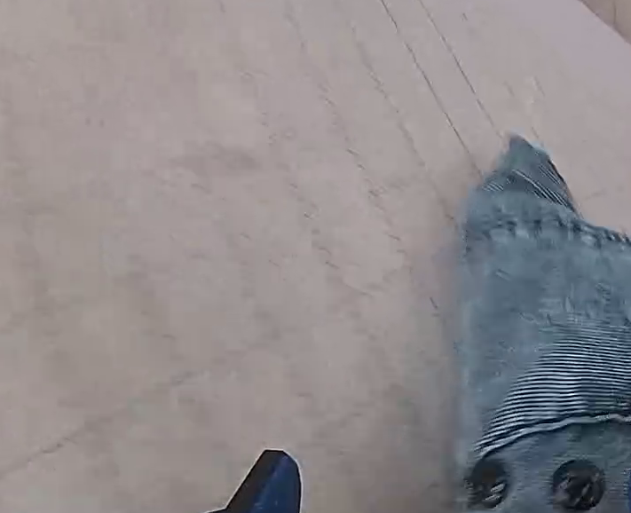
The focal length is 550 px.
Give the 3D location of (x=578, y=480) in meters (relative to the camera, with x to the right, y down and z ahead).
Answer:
(0.075, 0.067, 0.139)

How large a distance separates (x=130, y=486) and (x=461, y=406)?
0.115 meters

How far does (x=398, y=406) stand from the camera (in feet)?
0.571

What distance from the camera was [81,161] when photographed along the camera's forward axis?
16.8 cm

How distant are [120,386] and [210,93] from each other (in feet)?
0.373

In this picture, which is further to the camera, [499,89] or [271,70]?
[499,89]

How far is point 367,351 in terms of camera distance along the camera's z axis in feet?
0.591

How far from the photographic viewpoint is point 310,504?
14.7 centimetres

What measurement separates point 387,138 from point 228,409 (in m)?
0.135

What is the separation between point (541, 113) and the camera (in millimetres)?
302

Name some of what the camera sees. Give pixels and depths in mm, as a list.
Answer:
- pants [582,425]: 147 mm
- pale pink bed cover [112,158]: 173 mm

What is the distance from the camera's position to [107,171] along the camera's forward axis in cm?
17.0

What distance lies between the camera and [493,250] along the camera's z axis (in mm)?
190

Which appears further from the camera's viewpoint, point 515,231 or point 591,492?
point 515,231

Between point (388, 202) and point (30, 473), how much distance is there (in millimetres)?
159

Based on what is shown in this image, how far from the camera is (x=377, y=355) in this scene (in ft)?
0.592

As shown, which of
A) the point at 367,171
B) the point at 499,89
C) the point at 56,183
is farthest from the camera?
the point at 499,89

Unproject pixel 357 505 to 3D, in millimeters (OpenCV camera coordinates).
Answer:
(10, 73, 152)
